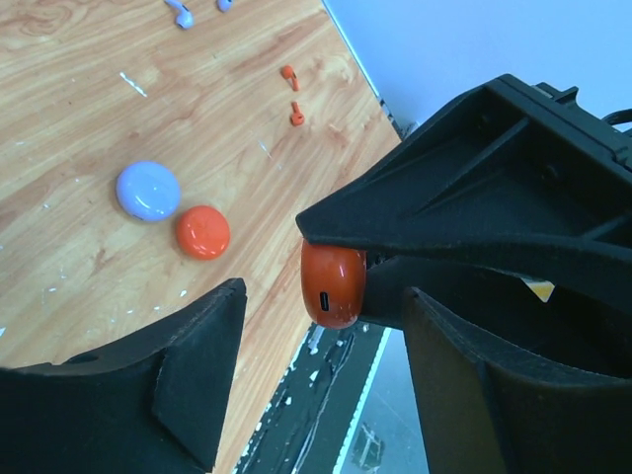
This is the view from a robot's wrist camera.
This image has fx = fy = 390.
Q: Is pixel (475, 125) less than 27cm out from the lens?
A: yes
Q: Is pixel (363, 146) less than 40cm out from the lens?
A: no
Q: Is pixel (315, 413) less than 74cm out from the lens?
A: yes
